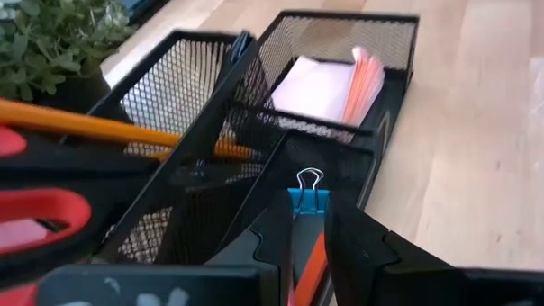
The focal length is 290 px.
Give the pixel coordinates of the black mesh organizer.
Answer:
(342, 97)

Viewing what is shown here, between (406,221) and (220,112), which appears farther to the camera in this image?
(406,221)

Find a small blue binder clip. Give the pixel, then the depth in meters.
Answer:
(307,199), 0.108 meters

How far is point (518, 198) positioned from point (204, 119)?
0.173 metres

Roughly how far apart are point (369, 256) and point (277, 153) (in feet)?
0.368

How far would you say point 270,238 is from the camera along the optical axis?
0.226 feet

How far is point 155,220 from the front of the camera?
10.2cm

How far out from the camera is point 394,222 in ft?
0.545

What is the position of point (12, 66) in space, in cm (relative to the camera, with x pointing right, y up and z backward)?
(-12.7, 4.2, -14.1)

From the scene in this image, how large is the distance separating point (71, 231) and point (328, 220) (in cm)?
7.1

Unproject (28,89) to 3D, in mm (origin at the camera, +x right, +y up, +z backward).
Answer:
(-130, 34, -154)

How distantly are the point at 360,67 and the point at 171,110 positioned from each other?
0.446 ft

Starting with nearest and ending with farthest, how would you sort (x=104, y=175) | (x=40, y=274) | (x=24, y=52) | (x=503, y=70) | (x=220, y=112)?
(x=40, y=274)
(x=104, y=175)
(x=220, y=112)
(x=24, y=52)
(x=503, y=70)

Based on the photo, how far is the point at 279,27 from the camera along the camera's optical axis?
0.749 feet

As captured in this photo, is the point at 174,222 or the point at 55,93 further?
the point at 55,93

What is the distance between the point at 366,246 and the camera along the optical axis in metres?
0.065

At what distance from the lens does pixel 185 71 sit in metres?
0.149

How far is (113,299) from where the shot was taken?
3.6cm

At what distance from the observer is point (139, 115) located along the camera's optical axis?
13.6 centimetres
